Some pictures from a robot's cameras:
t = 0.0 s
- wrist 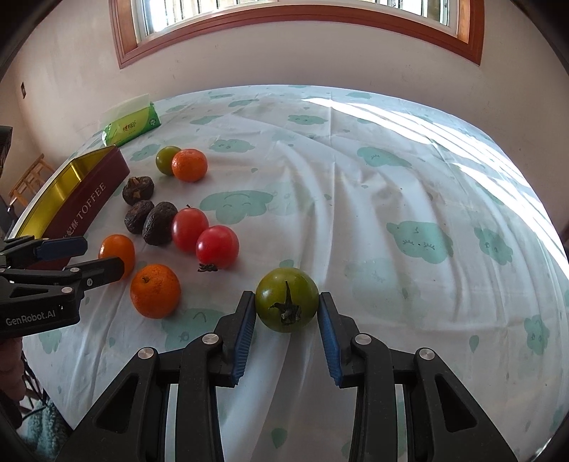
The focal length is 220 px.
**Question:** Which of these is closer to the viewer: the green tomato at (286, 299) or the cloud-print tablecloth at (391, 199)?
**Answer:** The green tomato

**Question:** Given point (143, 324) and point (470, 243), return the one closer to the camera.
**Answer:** Point (143, 324)

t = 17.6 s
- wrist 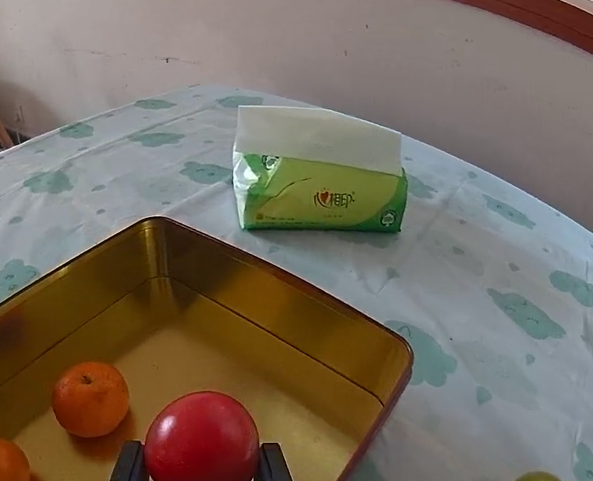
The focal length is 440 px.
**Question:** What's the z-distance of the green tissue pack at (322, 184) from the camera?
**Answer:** 33.0 cm

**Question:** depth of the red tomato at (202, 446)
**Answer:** 9.3 cm

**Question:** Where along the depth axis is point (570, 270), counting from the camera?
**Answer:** 38.2 cm

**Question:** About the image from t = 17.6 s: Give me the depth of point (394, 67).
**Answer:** 77.1 cm

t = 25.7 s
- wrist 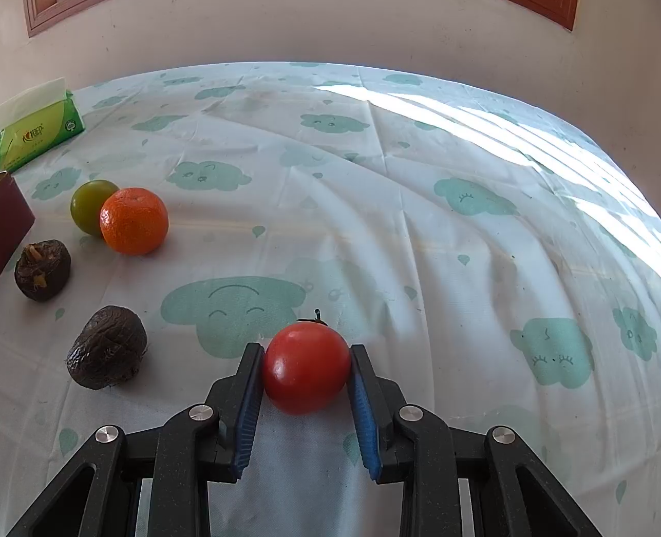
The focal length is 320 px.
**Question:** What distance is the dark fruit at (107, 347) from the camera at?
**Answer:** 9.5 cm

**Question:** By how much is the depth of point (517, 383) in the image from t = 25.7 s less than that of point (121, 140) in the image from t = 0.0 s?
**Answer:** 20.6 cm

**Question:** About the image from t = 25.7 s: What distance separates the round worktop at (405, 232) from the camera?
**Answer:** 18.2 cm

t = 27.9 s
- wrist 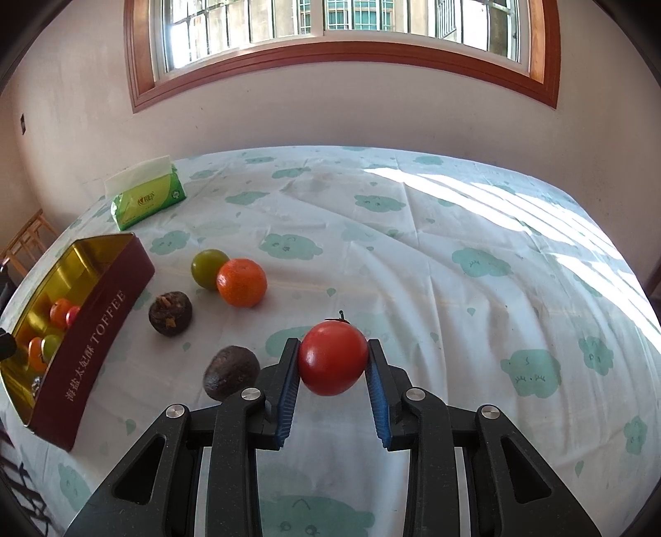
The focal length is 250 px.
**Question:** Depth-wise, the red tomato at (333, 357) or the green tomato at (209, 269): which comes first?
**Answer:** The red tomato

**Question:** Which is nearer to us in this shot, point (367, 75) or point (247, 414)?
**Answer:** Point (247, 414)

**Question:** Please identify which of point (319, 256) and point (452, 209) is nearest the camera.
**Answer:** Point (319, 256)

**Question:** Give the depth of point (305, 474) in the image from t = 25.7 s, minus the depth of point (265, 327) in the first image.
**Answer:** -3.1 cm

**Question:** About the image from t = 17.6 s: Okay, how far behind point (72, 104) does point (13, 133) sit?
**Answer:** 40.2 cm

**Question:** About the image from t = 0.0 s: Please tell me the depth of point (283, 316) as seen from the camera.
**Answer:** 10.3 cm

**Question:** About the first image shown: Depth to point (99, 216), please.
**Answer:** 20.5 cm

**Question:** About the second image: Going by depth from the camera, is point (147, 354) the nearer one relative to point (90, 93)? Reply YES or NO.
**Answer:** YES

